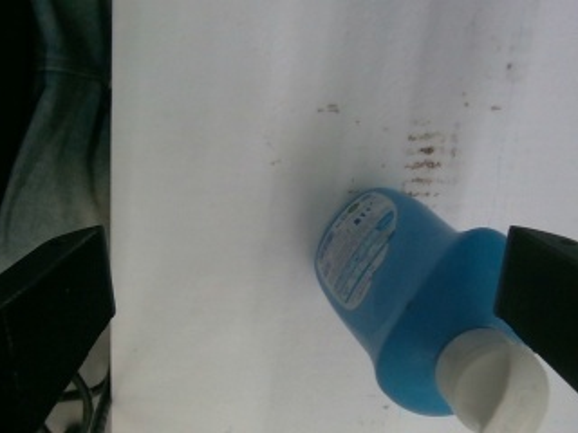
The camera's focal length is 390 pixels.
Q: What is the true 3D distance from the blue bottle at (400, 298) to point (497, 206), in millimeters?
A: The 3D distance between the blue bottle at (400, 298) and point (497, 206) comes to 202 mm.
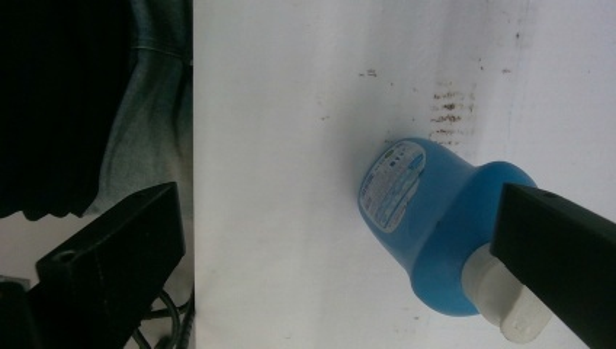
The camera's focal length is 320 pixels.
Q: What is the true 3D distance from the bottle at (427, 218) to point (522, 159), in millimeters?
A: The 3D distance between the bottle at (427, 218) and point (522, 159) comes to 210 mm.
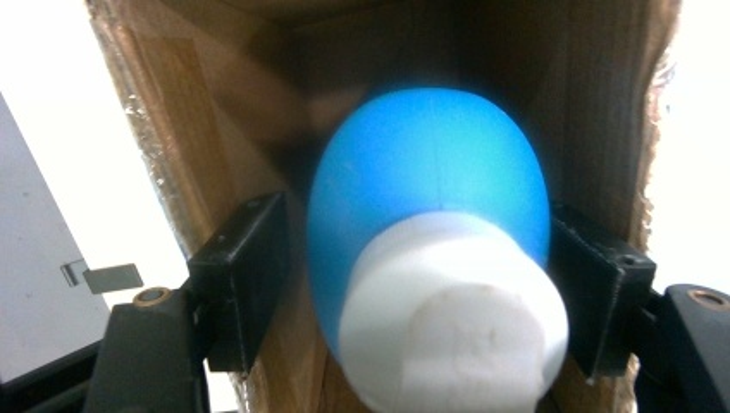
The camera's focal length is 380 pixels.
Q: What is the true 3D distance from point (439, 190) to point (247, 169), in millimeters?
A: The 3D distance between point (439, 190) and point (247, 169) comes to 50 mm.
